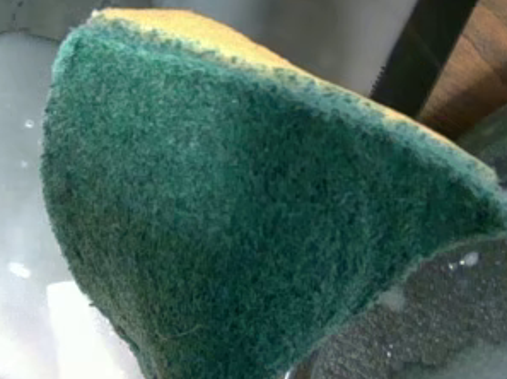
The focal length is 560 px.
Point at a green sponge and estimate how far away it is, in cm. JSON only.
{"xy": [256, 197], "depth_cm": 6.9}
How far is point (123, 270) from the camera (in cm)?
7.6
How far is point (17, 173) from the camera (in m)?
0.228
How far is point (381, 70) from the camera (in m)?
0.220
